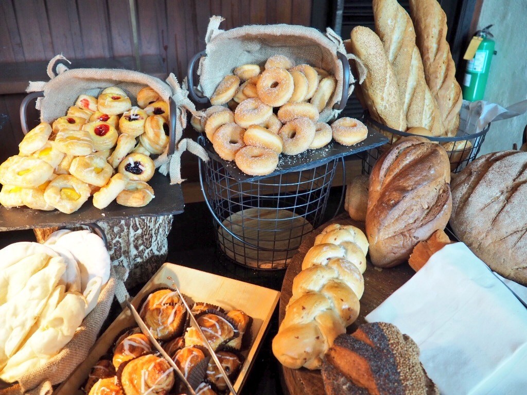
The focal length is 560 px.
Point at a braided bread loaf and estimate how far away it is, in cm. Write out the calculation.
Position in the image: (323, 297)
Opposite edges: (292, 367), (353, 226)
Apparent span = sqrt((353 - 292)**2 + (367 - 226)**2) = 154 px
Actual span ~ 26.7 cm
Distance = focal length * actual span / apparent span = 560 * 26.7 / 154 = 97.1 cm
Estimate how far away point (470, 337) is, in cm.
93.9
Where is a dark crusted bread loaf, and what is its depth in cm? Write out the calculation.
Position in the image: (407, 199)
Opposite edges: (383, 267), (426, 139)
Apparent span = sqrt((426 - 383)**2 + (267 - 139)**2) = 135 px
Actual span ~ 26.6 cm
Distance = focal length * actual span / apparent span = 560 * 26.6 / 135 = 110.3 cm
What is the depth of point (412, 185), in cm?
110.8
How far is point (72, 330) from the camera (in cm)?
96.2
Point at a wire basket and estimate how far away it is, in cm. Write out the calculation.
Position in the image: (265, 211)
Opposite edges: (213, 219), (345, 178)
Apparent span = sqrt((345 - 213)**2 + (219 - 178)**2) = 138 px
Actual span ~ 34.1 cm
Distance = focal length * actual span / apparent span = 560 * 34.1 / 138 = 138.4 cm
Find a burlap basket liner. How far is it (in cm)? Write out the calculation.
Position in the image: (269, 47)
Opposite edges: (206, 48), (346, 54)
Apparent span = sqrt((346 - 206)**2 + (54 - 48)**2) = 140 px
Actual span ~ 30.9 cm
Distance = focal length * actual span / apparent span = 560 * 30.9 / 140 = 123.6 cm
